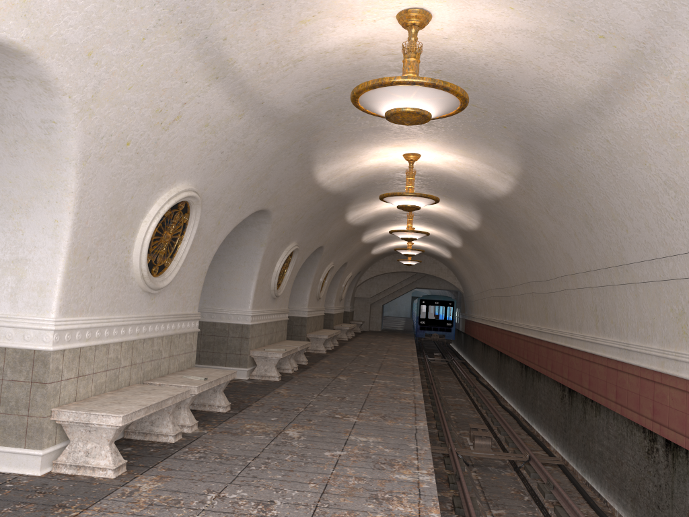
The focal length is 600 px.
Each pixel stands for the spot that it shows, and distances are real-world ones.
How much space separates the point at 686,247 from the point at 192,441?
5.17m

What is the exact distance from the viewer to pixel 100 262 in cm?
534

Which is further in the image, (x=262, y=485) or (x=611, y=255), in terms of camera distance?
(x=611, y=255)

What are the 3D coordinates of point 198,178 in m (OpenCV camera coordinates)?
(-1.60, -0.87, 6.51)

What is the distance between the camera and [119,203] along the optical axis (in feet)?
17.4

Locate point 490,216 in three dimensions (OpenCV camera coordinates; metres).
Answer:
(3.09, -0.89, 12.65)

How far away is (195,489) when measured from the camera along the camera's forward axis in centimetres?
459

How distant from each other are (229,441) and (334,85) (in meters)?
3.94

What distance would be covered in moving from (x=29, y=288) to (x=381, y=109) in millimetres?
3237

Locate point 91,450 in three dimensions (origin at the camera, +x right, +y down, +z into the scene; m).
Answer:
(-2.04, 1.55, 4.81)

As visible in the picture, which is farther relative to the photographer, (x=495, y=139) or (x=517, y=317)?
(x=517, y=317)

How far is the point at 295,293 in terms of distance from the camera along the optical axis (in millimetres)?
16758

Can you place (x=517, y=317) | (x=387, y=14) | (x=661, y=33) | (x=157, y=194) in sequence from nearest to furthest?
1. (x=661, y=33)
2. (x=387, y=14)
3. (x=157, y=194)
4. (x=517, y=317)

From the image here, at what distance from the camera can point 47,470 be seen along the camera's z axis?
4.77 metres

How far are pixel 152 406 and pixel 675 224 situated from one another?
16.9ft

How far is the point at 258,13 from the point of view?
4.64 metres

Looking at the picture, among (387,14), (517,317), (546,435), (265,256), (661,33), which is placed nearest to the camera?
(661,33)

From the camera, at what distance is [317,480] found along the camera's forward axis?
16.4 ft

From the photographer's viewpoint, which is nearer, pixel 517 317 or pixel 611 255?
pixel 611 255

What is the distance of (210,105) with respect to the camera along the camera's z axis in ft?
18.2

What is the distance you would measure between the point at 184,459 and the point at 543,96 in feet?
16.2

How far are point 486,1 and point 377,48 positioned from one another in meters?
1.32

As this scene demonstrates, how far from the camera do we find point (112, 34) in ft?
12.8
